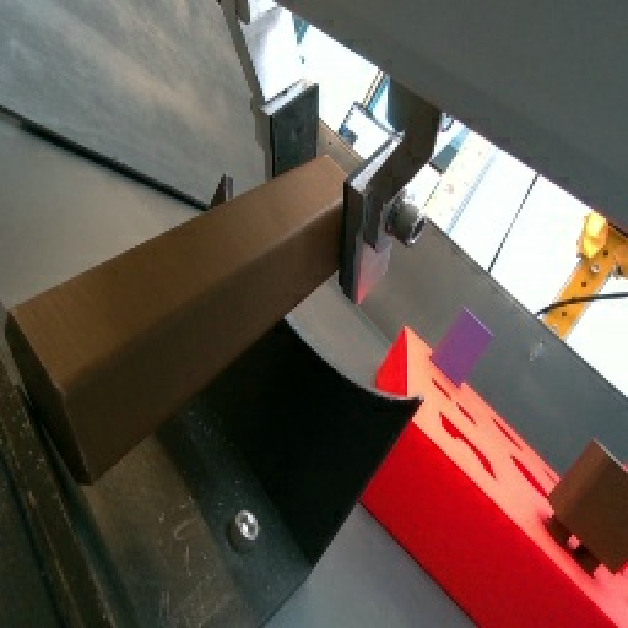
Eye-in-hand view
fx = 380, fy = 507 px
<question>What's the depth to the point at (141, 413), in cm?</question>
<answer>9.2 cm</answer>
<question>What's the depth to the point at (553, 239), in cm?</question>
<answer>220.8 cm</answer>
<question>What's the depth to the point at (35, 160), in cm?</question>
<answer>24.6 cm</answer>
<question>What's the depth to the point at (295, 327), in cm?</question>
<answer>16.4 cm</answer>
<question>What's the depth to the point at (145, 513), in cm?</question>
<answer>12.1 cm</answer>
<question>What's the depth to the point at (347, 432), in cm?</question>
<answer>14.8 cm</answer>
